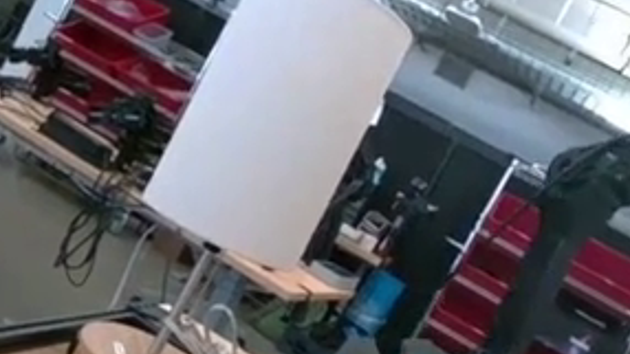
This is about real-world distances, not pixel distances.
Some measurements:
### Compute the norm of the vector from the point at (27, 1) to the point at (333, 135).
Approx. 16.6 feet.

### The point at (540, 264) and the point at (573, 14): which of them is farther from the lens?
The point at (573, 14).

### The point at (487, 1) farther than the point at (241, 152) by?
Approx. 13.3 feet.

